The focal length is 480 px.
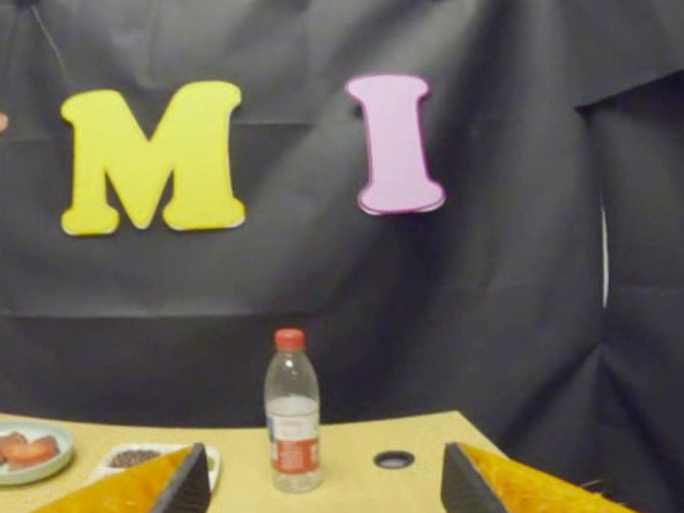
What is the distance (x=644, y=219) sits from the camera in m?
0.74

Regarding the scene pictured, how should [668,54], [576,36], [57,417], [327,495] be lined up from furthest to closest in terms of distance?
[576,36] > [57,417] > [668,54] > [327,495]

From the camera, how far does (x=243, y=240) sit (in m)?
0.86

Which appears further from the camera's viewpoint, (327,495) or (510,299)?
(510,299)

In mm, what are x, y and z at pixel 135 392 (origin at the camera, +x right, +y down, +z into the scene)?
(-380, 291, 807)

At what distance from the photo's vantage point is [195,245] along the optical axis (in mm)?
844

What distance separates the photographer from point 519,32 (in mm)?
885

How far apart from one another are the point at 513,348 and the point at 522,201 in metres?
0.33

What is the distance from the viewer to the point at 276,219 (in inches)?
33.99

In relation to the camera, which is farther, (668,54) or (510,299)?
(510,299)

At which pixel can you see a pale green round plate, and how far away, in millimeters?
[9, 455], 473 millimeters

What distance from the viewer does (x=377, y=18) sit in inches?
34.86

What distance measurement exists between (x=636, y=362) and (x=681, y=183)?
1.248ft

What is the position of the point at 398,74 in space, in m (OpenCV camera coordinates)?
(0.111, -0.409, 0.883)

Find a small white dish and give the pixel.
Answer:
(132, 459)

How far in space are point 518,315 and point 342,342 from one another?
34.3 centimetres

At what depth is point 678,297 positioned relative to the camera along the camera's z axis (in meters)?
0.66

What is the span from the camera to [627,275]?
796 millimetres

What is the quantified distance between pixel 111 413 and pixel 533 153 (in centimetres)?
99.4
